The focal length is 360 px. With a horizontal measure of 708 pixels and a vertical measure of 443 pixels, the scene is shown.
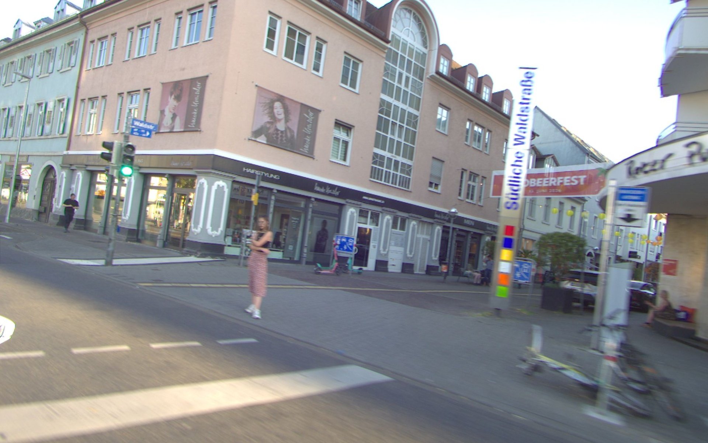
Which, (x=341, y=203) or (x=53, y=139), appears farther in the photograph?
(x=53, y=139)

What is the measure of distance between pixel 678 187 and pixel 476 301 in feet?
19.9

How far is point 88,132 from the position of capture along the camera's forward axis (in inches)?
781

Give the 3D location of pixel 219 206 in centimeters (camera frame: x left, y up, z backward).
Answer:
(513, 91, -1375)

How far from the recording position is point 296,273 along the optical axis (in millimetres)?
13039

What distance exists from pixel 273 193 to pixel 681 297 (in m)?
14.6

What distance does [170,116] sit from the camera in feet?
50.1

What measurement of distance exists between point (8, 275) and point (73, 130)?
16.9m

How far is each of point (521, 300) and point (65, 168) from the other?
23.7 metres

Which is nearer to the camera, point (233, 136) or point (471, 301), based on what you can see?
point (471, 301)

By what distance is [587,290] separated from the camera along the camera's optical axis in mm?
13700

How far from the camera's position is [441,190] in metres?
22.0

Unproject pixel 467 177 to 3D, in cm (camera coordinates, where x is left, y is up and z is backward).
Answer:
(-721, 332, -2349)

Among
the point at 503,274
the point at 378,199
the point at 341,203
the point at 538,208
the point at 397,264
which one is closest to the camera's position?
the point at 503,274

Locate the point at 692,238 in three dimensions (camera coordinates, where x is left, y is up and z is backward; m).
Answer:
(-10.48, -0.20, -11.32)

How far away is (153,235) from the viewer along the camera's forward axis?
16.9m

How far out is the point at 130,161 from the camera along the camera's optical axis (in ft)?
30.6

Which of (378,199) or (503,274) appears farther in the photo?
(378,199)

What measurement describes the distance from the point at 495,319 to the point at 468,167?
53.6 feet

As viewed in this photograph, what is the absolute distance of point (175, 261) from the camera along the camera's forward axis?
39.5 feet

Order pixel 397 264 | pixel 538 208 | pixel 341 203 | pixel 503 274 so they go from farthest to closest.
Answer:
pixel 538 208 > pixel 397 264 > pixel 341 203 > pixel 503 274

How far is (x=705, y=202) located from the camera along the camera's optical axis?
939 cm

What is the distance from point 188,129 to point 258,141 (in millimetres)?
2765
